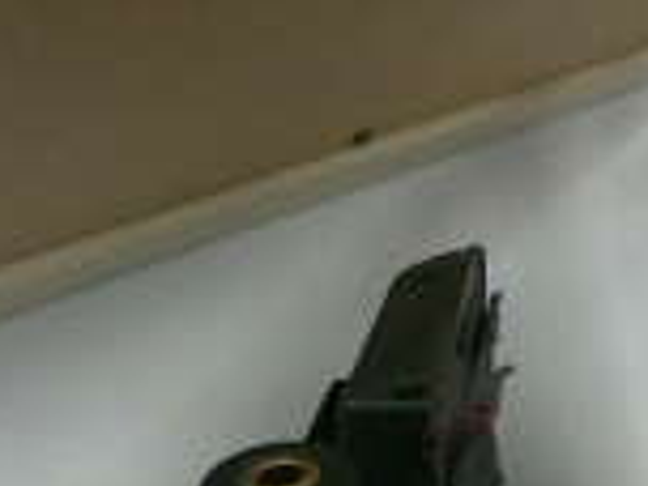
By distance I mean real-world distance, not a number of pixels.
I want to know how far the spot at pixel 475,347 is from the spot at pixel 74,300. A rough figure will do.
Close to 16 cm.
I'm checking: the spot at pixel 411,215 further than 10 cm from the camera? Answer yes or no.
yes
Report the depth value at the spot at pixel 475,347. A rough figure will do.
Close to 9 cm.
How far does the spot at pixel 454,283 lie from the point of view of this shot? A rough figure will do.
It's roughly 10 cm from the lens.
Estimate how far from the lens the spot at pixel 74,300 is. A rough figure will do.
About 24 cm.
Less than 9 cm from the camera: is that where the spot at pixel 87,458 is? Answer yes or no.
no
